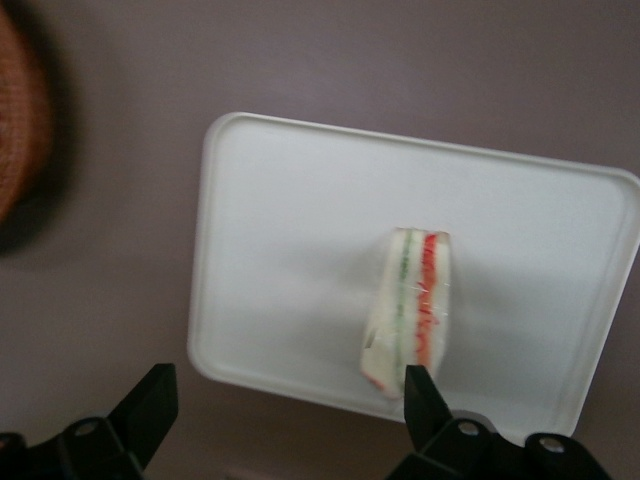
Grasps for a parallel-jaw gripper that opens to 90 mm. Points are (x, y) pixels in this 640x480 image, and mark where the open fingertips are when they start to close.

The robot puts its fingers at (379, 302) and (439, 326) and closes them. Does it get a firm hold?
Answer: No

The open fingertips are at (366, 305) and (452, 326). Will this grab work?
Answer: Yes

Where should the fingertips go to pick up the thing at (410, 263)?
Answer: [[361, 303], [458, 325]]

